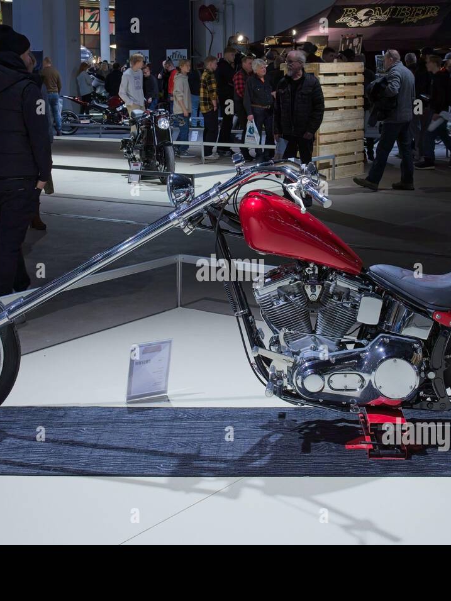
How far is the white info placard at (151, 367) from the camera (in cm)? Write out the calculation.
Endpoints: (151, 341), (146, 399)
Actual span ≈ 27.9 cm
Span in pixels = √((151 − 146)² + (399 − 341)²) = 58 px
Focal length ≈ 900 px
Depth = focal length × actual span / span in pixels = 900 × 27.9 / 58 = 432.9 cm
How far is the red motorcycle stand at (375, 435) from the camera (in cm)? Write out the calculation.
Endpoints: (345, 447), (407, 447)
Actual span ≈ 25.9 cm
Span in pixels = 407 − 345 = 62 px
Depth = focal length × actual span / span in pixels = 900 × 25.9 / 62 = 376.0 cm
